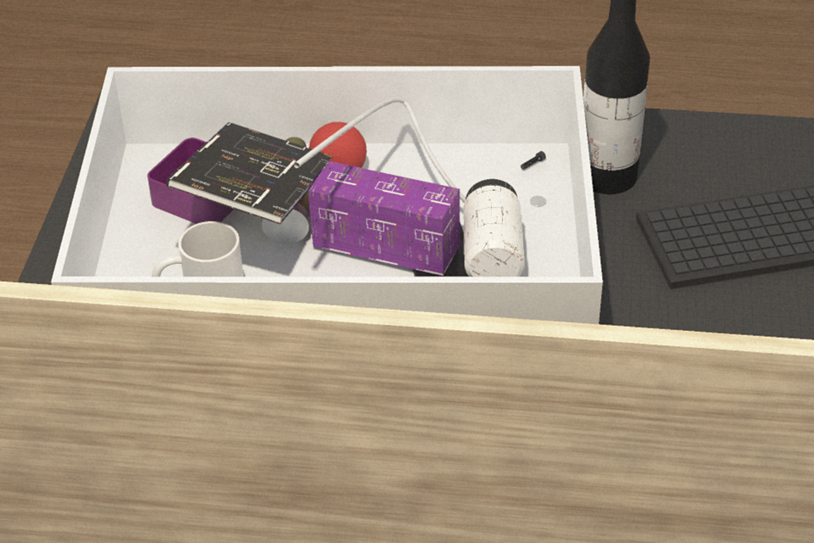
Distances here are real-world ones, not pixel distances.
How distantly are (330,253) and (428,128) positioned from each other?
0.809 ft

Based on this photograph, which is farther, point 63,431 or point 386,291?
point 386,291

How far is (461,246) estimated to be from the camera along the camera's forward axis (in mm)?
1932

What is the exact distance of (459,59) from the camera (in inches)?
141.35

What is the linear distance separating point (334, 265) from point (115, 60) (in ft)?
6.045

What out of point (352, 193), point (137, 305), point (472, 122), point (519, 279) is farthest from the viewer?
point (472, 122)

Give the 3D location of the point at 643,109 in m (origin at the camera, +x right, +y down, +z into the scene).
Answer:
(0.289, -0.199, 1.949)

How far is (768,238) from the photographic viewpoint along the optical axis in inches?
75.78

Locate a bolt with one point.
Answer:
[534, 159]

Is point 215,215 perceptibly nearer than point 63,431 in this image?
No

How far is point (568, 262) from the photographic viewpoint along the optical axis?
6.298 ft

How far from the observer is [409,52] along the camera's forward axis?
11.861 ft

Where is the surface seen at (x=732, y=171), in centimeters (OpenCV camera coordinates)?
(41.8, -12.8, 204.6)

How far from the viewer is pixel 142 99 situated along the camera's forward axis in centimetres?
205.3

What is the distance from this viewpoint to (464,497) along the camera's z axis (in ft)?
5.218

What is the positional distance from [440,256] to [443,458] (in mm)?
375

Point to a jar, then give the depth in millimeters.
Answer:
(493, 231), 1829 millimeters

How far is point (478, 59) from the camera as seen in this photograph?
11.776 feet

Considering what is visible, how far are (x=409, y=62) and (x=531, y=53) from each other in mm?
278
